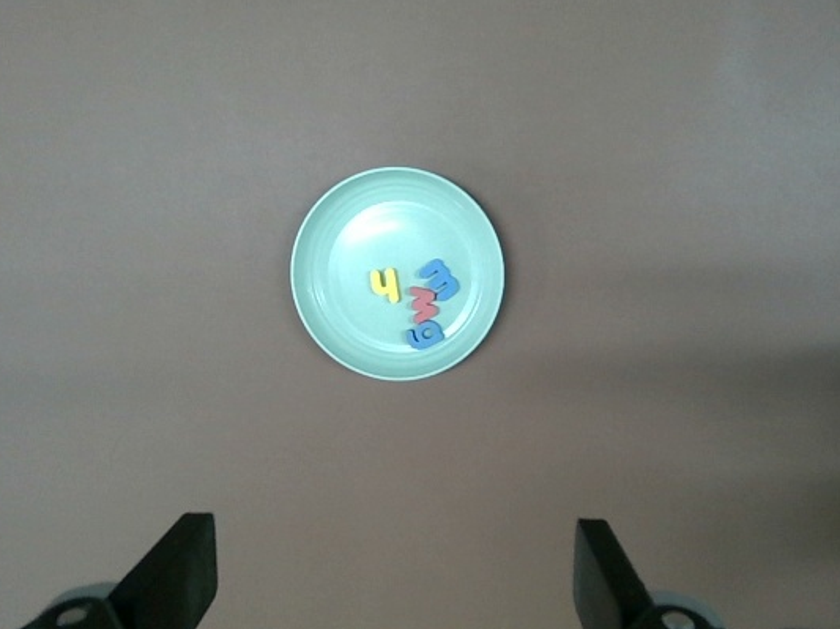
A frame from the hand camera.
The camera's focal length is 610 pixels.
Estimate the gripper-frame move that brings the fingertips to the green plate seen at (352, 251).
left 70 millimeters, up 89 millimeters, forward 432 millimeters

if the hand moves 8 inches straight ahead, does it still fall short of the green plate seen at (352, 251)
yes

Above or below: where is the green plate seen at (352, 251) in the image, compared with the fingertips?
above

